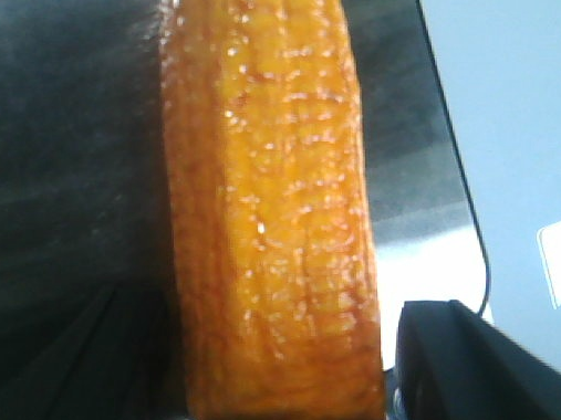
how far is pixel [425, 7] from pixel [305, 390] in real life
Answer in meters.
0.153 meters
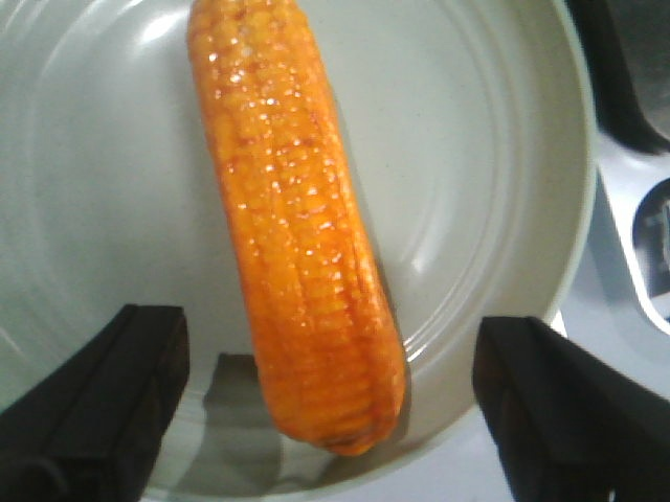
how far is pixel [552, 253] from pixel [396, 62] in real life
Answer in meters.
0.078 meters
